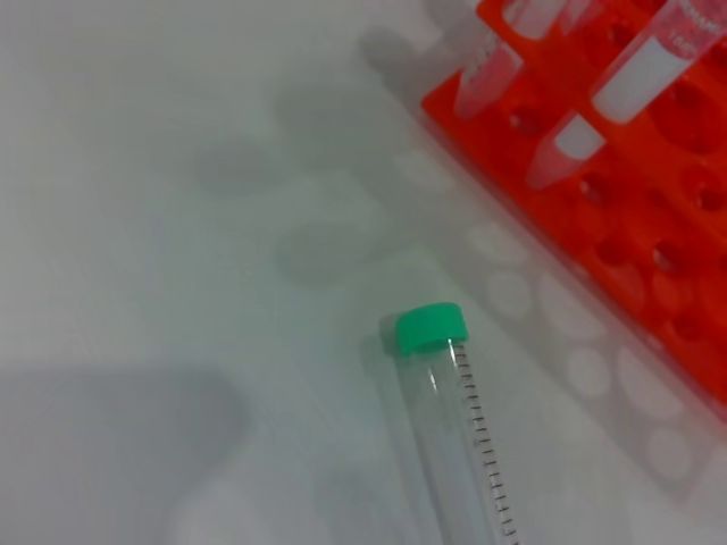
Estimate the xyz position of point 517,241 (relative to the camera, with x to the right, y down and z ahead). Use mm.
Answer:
(55, -12, 238)

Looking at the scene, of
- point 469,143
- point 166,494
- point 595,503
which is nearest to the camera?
point 166,494

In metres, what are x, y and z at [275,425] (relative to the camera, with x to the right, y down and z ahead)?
(-0.022, 0.041, 0.188)

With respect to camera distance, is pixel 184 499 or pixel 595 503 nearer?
pixel 184 499

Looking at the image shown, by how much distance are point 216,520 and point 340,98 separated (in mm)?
141

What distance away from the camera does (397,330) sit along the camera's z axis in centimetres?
20.4

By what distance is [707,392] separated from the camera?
238mm

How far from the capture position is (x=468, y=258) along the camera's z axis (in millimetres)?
229

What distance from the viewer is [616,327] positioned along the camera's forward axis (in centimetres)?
23.7

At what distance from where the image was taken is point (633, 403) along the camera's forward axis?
0.745ft

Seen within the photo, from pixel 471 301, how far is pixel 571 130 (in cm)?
6.0

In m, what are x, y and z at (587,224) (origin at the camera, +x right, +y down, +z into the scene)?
(0.080, -0.018, 0.239)

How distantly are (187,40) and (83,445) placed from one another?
0.433 ft

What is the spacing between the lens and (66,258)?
7.41 inches

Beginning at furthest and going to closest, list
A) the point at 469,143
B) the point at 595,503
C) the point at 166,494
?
the point at 469,143
the point at 595,503
the point at 166,494

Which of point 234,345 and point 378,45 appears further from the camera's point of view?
point 378,45

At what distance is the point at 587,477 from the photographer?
212 mm

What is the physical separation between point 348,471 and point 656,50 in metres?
0.136

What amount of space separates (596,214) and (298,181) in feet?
0.343

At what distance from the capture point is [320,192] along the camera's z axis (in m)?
0.221

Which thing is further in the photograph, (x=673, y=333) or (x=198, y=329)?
(x=673, y=333)

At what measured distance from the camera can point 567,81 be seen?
199 mm

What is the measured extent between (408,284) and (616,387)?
7.7 cm
